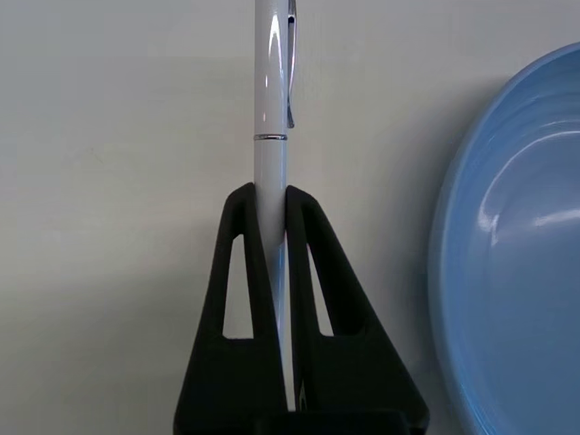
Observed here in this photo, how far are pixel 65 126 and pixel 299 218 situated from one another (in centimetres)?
9.0

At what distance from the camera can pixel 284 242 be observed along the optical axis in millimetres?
119

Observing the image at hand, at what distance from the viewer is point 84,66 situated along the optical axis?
14.6 cm

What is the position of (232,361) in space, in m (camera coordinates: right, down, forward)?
(-0.010, 0.025, 0.075)

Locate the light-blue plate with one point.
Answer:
(555,240)

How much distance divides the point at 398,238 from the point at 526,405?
79 mm

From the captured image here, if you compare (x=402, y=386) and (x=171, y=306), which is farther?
(x=171, y=306)

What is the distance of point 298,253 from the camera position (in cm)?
10.0

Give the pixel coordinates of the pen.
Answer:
(271, 92)

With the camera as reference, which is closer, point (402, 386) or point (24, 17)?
point (402, 386)

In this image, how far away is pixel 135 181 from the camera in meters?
0.15

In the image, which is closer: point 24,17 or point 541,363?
point 24,17

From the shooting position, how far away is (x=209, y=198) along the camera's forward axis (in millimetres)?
154

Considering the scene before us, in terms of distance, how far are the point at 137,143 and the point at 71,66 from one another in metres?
0.04

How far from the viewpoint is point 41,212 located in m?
0.13

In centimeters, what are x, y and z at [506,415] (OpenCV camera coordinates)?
(7.9, 7.3, 17.0)

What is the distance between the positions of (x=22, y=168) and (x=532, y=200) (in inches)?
7.66

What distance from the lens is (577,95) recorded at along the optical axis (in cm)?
19.7

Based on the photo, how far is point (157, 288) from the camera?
0.469 feet
